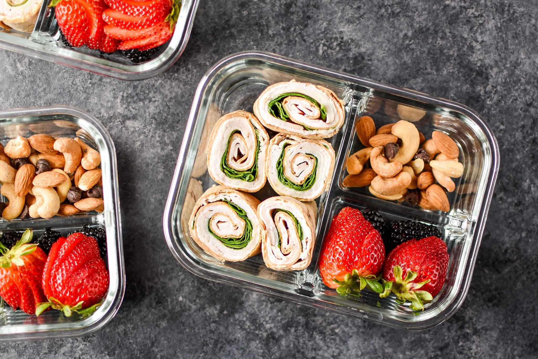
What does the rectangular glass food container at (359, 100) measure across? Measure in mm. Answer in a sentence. The physical width of the rectangular glass food container at (359, 100) comes out to 166mm.
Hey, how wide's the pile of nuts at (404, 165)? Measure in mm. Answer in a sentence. The estimated width of the pile of nuts at (404, 165) is 80mm.
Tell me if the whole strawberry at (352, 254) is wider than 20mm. yes
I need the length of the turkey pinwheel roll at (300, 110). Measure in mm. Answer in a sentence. Measured end to end, the turkey pinwheel roll at (300, 110) is approximately 61mm.
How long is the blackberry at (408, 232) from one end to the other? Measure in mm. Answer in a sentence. Judging from the image, the blackberry at (408, 232) is about 40mm long.
